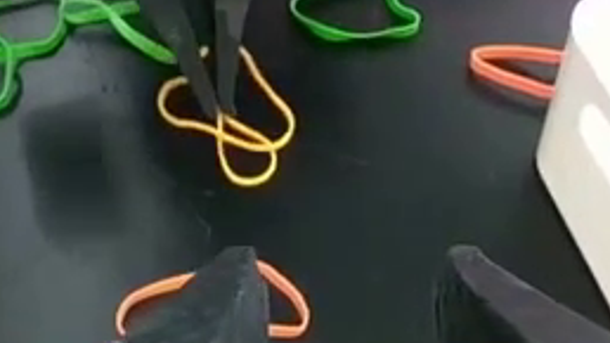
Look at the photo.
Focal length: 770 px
### i need the depth for the spot at (507, 202)
(A) 0.19 meters
(B) 0.34 meters
B

### am i right that the spot at (547, 322) is further from camera than the spot at (112, 79)
(A) Yes
(B) No
B

### Tell me how far into the scene the spot at (199, 81) sits, measured from the camera.
(A) 0.73 meters
(B) 0.16 meters
(C) 0.34 meters
(D) 0.08 meters
C

### Give me the depth of the spot at (511, 91).
(A) 0.18 meters
(B) 0.38 meters
B

### depth from camera for the spot at (445, 88)
(A) 0.70 meters
(B) 0.38 meters
B

### Distance, the spot at (547, 322) to the spot at (112, 79)?
(A) 0.61 meters
(B) 0.17 meters
(C) 0.32 meters
(D) 1.18 meters
C

### what is distance of the spot at (476, 235) to the camera
(A) 0.33 meters
(B) 0.58 meters
A

